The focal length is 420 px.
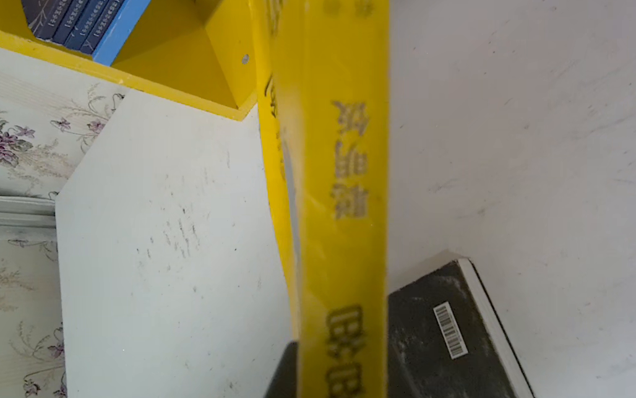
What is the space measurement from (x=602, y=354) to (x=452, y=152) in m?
0.124

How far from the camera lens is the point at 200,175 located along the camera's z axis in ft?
1.458

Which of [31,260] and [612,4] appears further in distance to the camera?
[31,260]

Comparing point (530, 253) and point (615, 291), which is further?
point (530, 253)

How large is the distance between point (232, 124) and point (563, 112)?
298 millimetres

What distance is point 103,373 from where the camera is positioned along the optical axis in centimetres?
52.4

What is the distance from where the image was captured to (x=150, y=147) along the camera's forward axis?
52.4 centimetres

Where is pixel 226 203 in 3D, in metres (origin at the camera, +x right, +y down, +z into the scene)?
(-0.086, 0.001, 0.410)

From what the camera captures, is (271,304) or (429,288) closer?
(429,288)

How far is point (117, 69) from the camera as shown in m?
0.310

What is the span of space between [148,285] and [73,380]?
0.186 metres

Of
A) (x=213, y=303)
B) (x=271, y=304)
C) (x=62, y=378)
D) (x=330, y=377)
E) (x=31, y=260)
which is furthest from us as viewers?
(x=31, y=260)

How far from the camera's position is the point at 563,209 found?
219mm

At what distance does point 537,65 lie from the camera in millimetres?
231

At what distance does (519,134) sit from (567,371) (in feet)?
0.381

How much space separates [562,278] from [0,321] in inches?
27.78

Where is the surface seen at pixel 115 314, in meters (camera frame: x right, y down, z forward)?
(-0.233, 0.119, 0.524)

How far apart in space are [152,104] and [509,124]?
1.456ft

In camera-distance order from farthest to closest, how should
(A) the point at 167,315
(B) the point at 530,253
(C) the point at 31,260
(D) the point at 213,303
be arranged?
(C) the point at 31,260
(A) the point at 167,315
(D) the point at 213,303
(B) the point at 530,253

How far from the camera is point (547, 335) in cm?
22.2

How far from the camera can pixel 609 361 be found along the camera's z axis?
204 mm

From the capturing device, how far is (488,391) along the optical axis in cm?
22.1

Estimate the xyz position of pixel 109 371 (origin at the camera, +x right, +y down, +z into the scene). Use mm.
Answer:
(-232, 174, 516)
